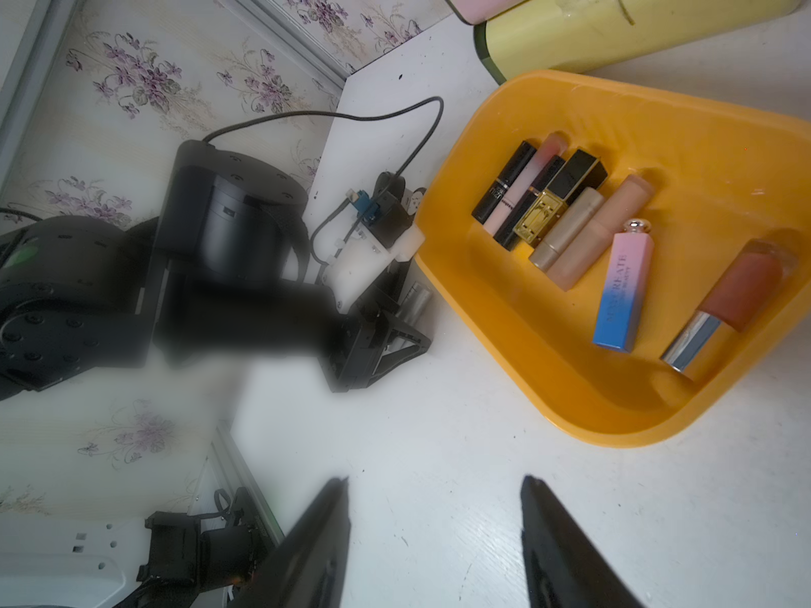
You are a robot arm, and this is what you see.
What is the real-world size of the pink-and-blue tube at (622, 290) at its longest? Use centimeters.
8.1 cm
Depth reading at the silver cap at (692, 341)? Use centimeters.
18.2 cm
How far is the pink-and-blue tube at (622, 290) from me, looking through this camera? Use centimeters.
21.3 cm
